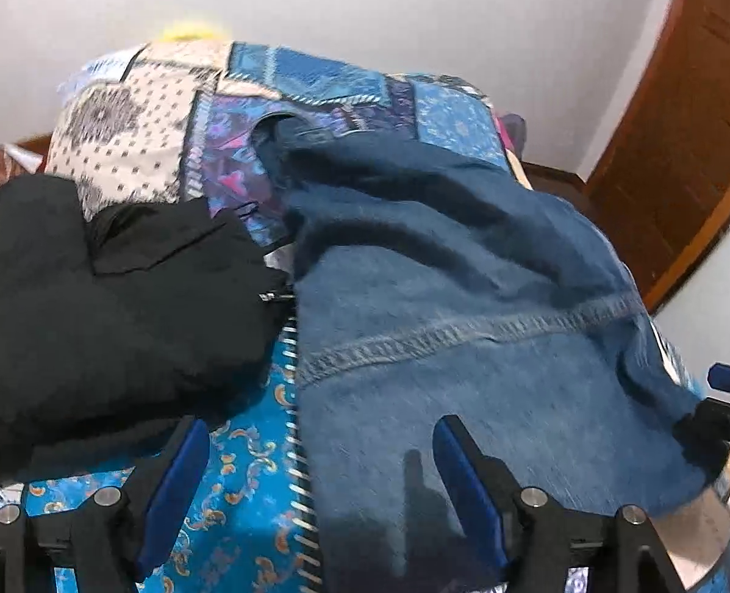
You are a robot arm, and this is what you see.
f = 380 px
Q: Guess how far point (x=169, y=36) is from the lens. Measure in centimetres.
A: About 87.7 centimetres.
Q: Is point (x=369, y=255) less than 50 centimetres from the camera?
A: yes
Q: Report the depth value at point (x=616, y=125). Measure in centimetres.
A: Depth: 165.1 centimetres.
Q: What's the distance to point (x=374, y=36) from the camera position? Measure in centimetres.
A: It's about 112.5 centimetres away.
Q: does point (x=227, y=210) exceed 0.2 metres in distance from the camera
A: yes
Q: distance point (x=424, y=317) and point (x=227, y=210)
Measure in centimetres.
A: About 19.7 centimetres.
